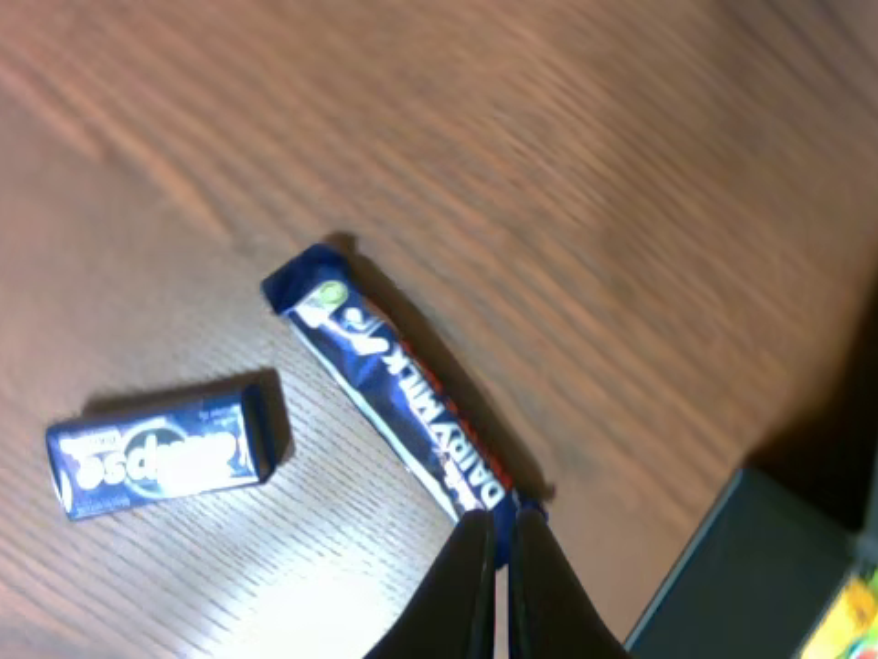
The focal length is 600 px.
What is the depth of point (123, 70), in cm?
23.5
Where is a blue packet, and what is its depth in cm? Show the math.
Pixel: (337, 321)
Opposite edges: (377, 427), (434, 378)
Size in the image = sqrt((434 - 377)^2 + (427 - 378)^2) = 75 px
Real size ≈ 3.0 cm
Depth = focal length * real size / size in the image = 600 * 3.0 / 75 = 24.0 cm
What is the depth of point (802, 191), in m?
0.252
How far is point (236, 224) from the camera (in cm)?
24.3
